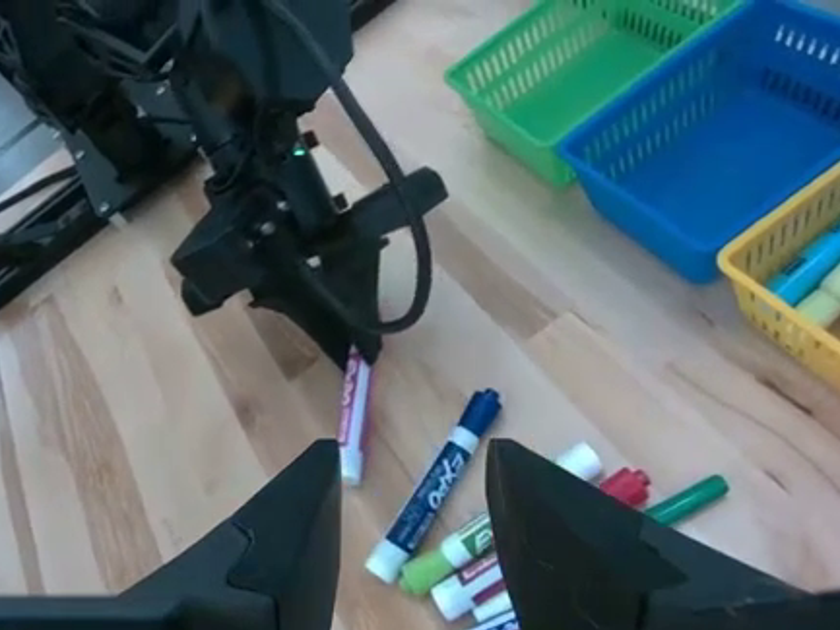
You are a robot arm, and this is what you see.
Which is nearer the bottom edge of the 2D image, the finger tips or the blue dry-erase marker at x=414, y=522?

The blue dry-erase marker at x=414, y=522.

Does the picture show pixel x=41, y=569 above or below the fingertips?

Below.

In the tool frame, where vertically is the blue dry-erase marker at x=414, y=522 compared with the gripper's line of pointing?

Down: 15.0 cm.

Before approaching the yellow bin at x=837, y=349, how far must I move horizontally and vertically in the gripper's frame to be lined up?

Right: 19.3 cm; down: 3.6 cm.

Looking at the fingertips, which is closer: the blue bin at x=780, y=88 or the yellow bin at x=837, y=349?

The yellow bin.

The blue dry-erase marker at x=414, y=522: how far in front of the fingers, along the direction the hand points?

Approx. 19.0 cm.

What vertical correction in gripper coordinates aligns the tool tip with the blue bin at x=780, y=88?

Up: 7.3 cm.

